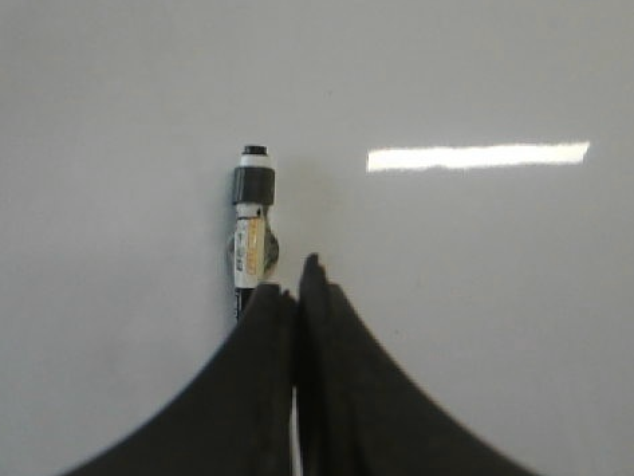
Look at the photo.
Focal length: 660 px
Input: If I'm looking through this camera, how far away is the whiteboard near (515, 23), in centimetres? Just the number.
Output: 38.5
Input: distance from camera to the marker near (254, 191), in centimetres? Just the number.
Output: 33.7
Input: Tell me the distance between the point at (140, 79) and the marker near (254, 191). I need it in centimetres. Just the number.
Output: 11.5
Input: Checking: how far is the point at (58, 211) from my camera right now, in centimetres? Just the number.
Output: 39.1
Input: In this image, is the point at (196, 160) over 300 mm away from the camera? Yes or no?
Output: yes
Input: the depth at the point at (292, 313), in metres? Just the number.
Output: 0.122
